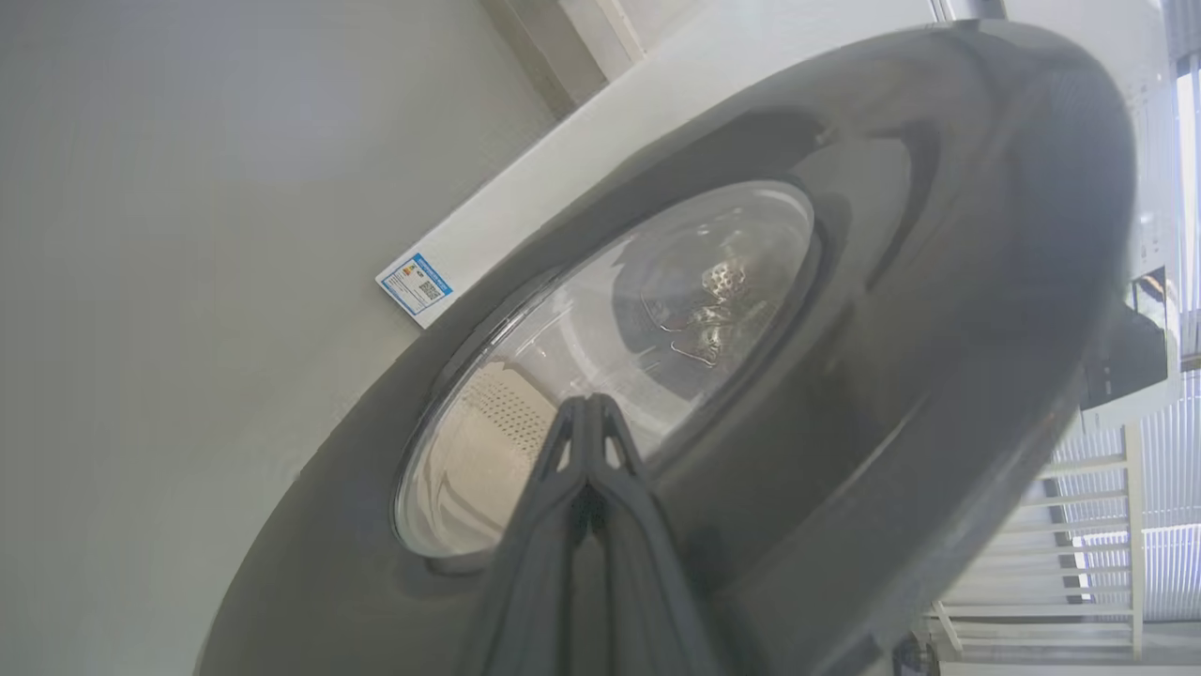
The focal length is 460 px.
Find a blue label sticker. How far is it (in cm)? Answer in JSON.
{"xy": [415, 284], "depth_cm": 59.1}
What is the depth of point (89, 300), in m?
0.42
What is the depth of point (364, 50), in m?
0.77
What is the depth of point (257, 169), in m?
0.59
